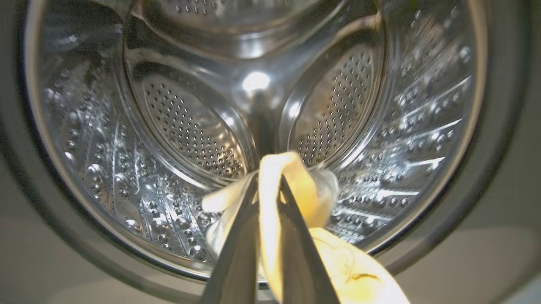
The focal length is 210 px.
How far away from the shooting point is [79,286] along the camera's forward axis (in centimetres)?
14.1

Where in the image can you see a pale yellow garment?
[304,199]
